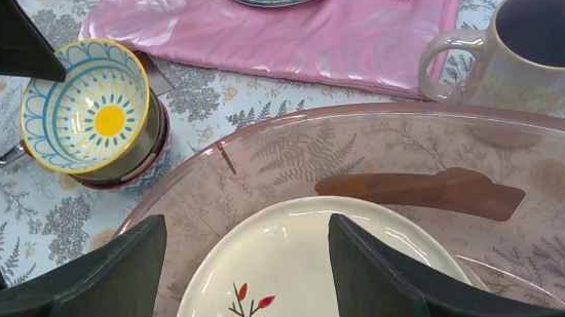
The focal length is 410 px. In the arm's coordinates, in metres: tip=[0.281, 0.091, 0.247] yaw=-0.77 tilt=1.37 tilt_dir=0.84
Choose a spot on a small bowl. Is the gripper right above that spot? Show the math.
Small bowl: pixel (83, 121)
Spot straight below the gripper: (290, 302)
Error right in the image ≈ -0.186 m
Error up in the image ≈ 0.168 m
Image right, in the arm's axes = (cos(yaw), sin(yaw)) = (cos(-0.77), sin(-0.77)) = (0.718, -0.696)
Image up, in the arm's axes = (-sin(yaw), cos(yaw)) = (0.696, 0.718)
Move = error right × image right + error up × image up = -0.186 × (0.718, -0.696) + 0.168 × (0.696, 0.718) = (-0.017, 0.250) m
Target = tip + move = (0.281, 0.091) + (-0.017, 0.250) = (0.264, 0.341) m
Length of the move = √((-0.017)² + 0.250²) = 0.251 m
Lined up (within 0.02 m)? 0.251 ≥ 0.02, so no
